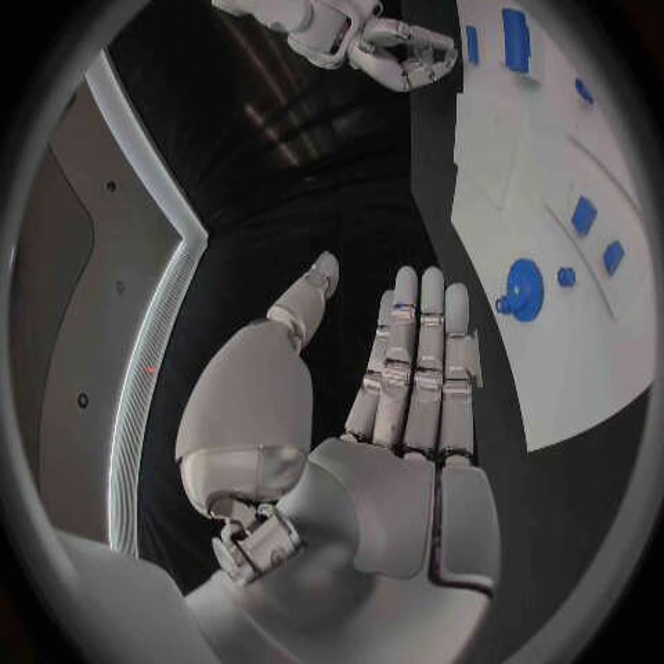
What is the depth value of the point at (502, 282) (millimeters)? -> 201 millimeters
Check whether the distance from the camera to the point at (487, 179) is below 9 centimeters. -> no
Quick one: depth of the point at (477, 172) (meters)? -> 0.191 meters
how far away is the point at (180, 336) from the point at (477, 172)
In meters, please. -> 1.633 meters
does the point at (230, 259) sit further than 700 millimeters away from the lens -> yes
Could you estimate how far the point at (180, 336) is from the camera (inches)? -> 43.7 inches
